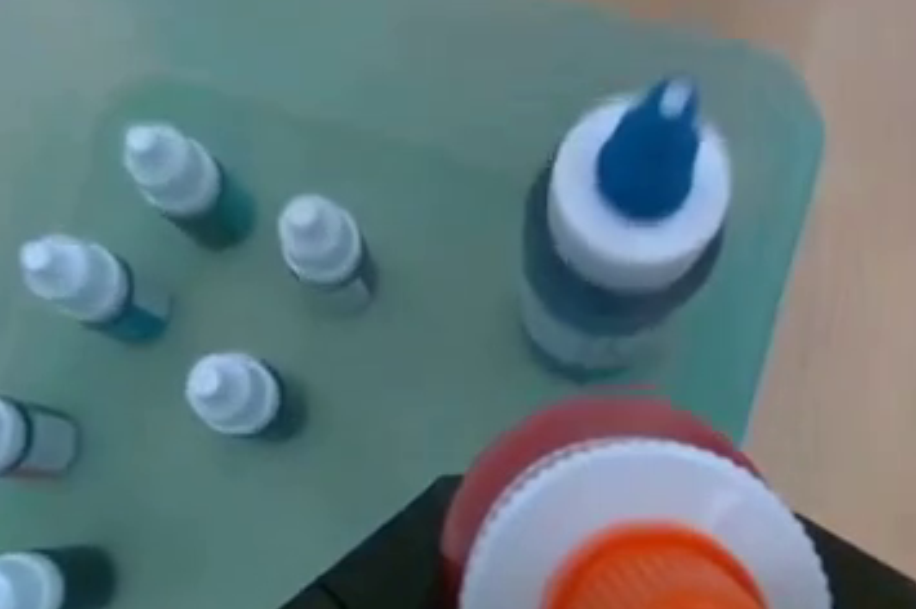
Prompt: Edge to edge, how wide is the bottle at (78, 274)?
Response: approx. 0.7 inches

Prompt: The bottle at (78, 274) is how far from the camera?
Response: approx. 7.1 inches

